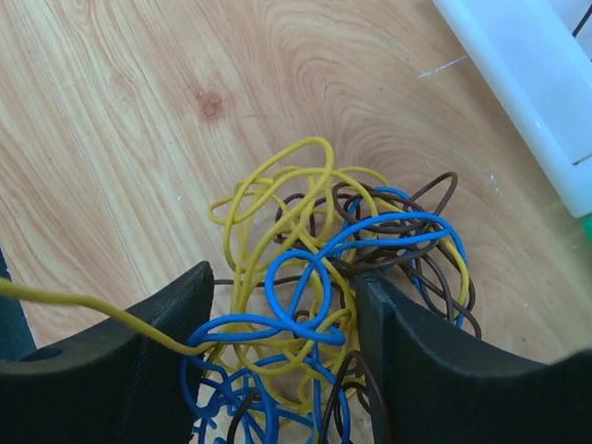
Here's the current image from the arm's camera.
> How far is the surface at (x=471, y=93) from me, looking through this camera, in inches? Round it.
Approximately 7 inches.
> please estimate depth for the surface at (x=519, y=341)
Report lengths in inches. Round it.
Approximately 6 inches.
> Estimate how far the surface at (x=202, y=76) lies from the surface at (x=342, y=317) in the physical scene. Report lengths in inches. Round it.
Approximately 5 inches.
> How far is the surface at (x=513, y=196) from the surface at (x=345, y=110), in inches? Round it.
Approximately 3 inches.
